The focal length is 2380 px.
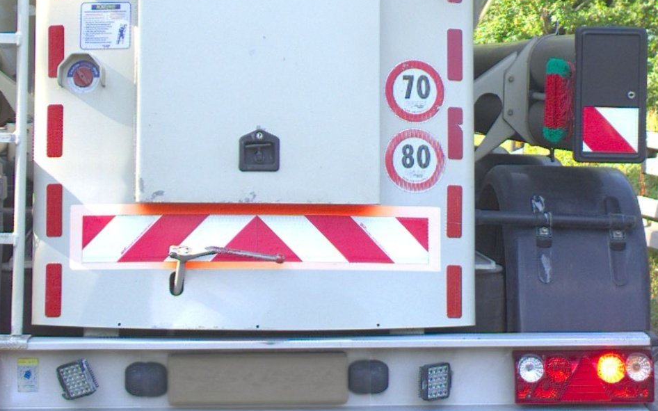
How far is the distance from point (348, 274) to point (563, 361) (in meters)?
0.70

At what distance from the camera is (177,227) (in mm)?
7106

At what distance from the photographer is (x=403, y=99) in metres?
7.26

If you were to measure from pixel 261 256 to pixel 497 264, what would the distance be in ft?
5.26

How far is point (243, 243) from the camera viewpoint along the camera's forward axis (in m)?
7.08

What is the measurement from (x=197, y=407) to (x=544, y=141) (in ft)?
6.46

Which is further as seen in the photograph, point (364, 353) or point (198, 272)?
point (364, 353)

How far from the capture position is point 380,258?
7.15 meters

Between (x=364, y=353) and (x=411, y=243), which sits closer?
(x=411, y=243)

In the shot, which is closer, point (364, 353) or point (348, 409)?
point (348, 409)

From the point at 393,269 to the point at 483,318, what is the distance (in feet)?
1.11

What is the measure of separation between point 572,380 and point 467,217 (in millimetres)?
579

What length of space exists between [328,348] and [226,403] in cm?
211

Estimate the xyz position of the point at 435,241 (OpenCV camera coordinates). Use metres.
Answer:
(0.32, 0.11, 7.20)

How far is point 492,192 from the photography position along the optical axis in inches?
353

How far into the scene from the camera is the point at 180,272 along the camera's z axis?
23.4ft

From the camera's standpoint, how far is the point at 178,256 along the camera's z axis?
7128mm

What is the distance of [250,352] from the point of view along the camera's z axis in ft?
30.2

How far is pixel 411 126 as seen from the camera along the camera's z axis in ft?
23.6

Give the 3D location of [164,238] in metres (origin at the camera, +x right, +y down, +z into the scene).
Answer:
(-0.49, 0.10, 7.12)

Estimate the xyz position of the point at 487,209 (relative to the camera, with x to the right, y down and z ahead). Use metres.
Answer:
(0.48, 0.01, 7.24)
